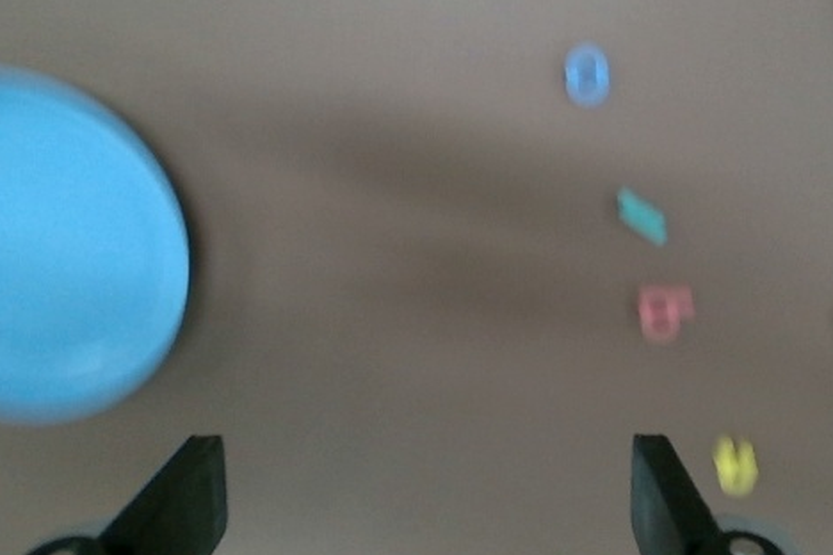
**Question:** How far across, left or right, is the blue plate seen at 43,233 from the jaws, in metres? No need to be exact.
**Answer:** Just about 0.24 m to the left.

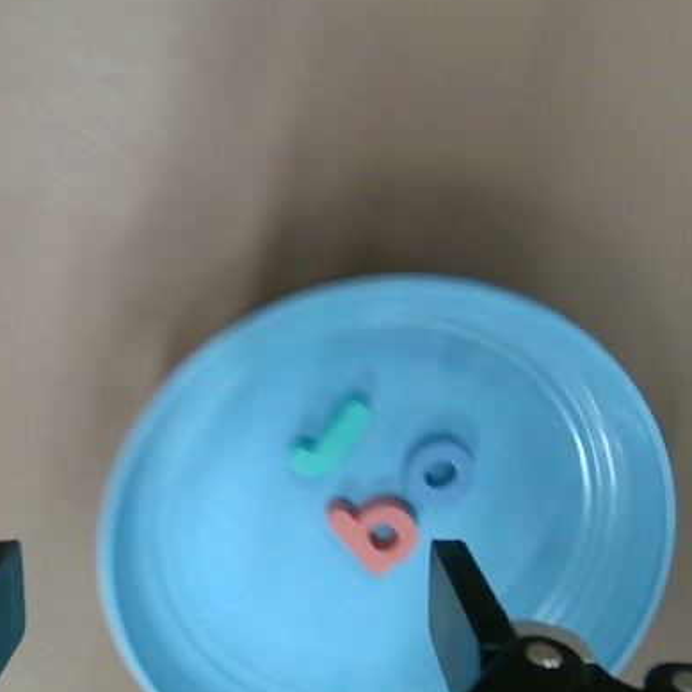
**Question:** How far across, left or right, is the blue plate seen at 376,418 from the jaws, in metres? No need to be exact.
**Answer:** Just about 0.05 m to the right.

